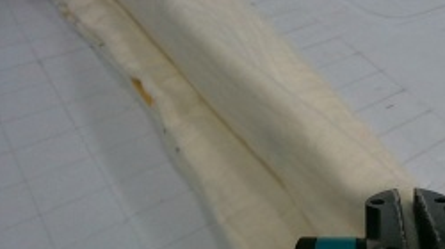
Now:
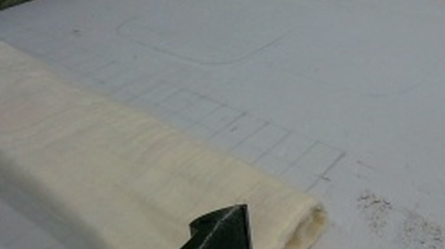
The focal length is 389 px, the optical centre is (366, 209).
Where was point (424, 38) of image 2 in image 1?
out of view
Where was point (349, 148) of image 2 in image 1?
out of view
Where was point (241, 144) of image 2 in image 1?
[395, 131]
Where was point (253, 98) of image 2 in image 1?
[417, 72]
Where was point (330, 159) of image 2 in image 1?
out of view
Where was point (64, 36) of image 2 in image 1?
out of view
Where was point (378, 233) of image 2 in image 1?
out of view
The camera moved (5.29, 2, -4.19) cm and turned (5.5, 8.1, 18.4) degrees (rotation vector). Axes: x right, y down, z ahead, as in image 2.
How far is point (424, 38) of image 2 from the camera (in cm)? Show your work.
Same point in image 1: out of view, so can't triangulate
Depth ≈ 33.0 cm
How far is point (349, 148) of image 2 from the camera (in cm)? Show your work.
Same point in image 1: out of view, so can't triangulate
Depth ≈ 22.8 cm
